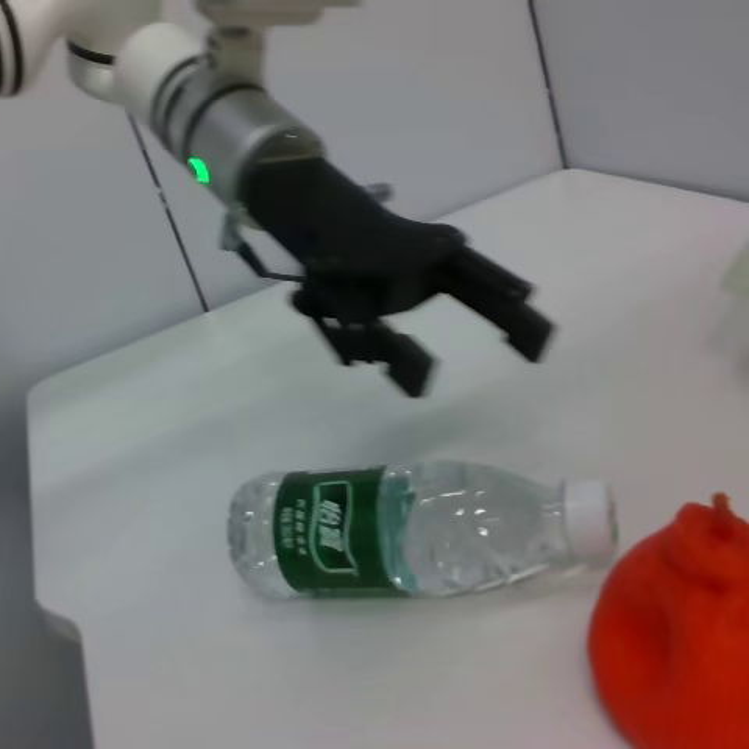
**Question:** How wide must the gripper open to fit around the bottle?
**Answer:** about 2.4 in

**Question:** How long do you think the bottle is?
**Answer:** about 7.1 in

